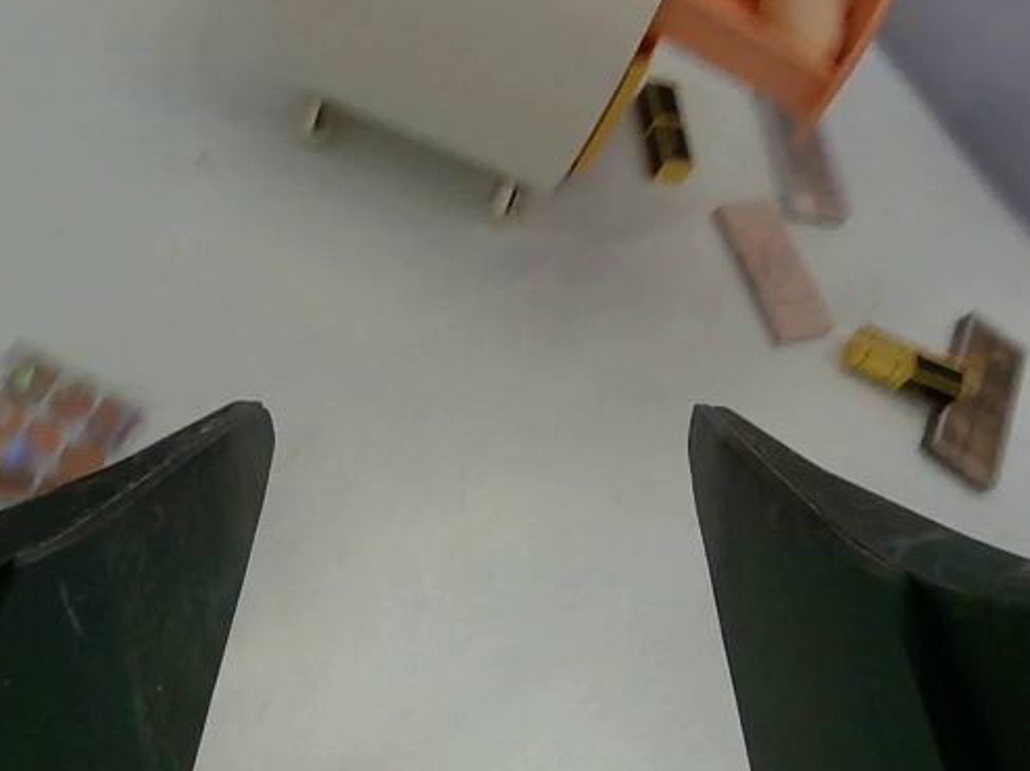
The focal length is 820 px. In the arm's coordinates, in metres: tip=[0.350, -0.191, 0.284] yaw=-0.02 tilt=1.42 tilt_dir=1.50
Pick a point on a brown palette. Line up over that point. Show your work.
Brown palette: pixel (42, 426)
Where the gripper would land: (311, 650)
Offset right in the picture ≈ -0.135 m
Offset up in the picture ≈ 0.088 m
Picture right, in the arm's axes = (cos(yaw), sin(yaw)) = (cos(-0.02), sin(-0.02)) = (1.000, -0.020)
Picture up, in the arm's axes = (-sin(yaw), cos(yaw)) = (0.020, 1.000)
Move = offset right × picture right + offset up × picture up = -0.135 × (1.000, -0.020) + 0.088 × (0.020, 1.000) = (-0.133, 0.091) m
Goal = tip + move = (0.350, -0.191) + (-0.133, 0.091) = (0.217, -0.100) m
Length of the move = √((-0.133)² + 0.091²) = 0.161 m
Lined up to begin with (within 0.02 m)? 0.161 ≥ 0.02, so no
